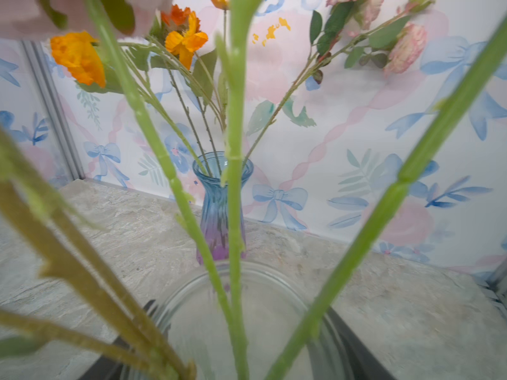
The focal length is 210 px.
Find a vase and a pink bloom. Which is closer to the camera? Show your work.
Vase: pixel (215, 210), depth ≈ 38.1 cm
Pink bloom: pixel (409, 46), depth ≈ 30.9 cm
Comparison: 30.9 < 38.1
Closer to the camera: pink bloom
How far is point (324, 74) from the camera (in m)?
0.415
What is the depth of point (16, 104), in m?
0.569
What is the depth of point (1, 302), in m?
0.374
